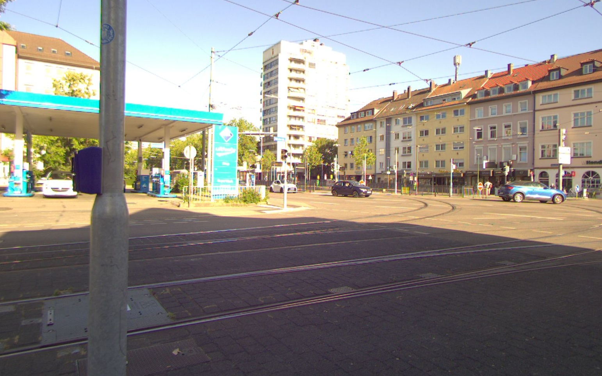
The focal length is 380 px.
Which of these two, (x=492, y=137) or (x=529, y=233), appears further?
(x=492, y=137)

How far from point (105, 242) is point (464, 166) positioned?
65715 mm

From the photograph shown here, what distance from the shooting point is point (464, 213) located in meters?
15.4

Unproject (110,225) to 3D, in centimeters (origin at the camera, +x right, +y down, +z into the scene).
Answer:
(-534, 101, 1049)

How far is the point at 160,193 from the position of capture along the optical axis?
24.5 m

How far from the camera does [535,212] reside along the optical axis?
54.1ft

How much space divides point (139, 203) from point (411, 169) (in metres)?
63.8

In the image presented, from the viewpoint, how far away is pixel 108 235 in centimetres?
832

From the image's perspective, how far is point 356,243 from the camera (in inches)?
315

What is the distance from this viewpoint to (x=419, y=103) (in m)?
73.2

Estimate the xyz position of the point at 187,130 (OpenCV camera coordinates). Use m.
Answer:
(-8.71, -4.20, 28.80)

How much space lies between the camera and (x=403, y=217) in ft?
45.0

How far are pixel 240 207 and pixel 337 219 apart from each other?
6.11 meters

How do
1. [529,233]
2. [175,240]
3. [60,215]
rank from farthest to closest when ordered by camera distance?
[60,215] > [529,233] > [175,240]

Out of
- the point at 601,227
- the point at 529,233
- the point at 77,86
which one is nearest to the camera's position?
the point at 529,233

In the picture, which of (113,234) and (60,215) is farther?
(60,215)

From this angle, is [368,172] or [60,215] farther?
[368,172]

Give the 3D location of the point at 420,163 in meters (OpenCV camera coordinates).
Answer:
(22.15, -4.48, 73.24)

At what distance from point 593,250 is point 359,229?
4.79 meters

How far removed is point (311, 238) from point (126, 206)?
10529mm

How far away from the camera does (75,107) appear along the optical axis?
1930 cm

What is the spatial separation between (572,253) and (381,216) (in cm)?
663

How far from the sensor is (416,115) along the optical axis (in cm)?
7345
